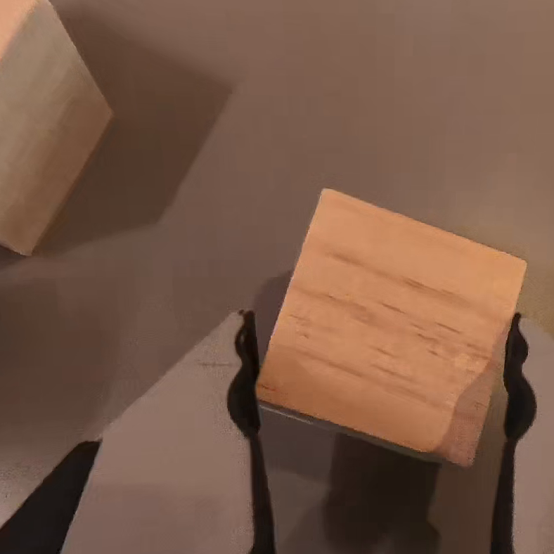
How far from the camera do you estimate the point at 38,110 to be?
0.16 metres

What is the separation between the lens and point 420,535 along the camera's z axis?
155 millimetres

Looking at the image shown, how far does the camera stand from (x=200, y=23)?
0.671 feet

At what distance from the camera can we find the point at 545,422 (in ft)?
0.28

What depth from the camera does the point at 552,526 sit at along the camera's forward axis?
0.217 ft
